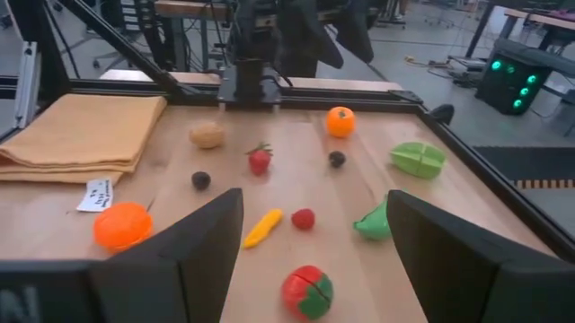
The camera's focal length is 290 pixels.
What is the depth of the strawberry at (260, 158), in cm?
40.6
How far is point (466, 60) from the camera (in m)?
3.666
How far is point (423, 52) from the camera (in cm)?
414.5
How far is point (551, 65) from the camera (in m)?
2.630
